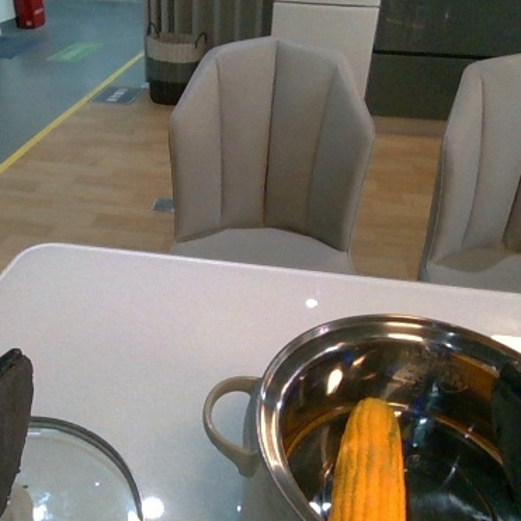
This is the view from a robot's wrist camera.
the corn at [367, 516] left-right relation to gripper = right
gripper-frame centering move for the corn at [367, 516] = 9.9 cm right, then 27.1 cm down
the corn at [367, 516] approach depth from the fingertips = 16.1 cm
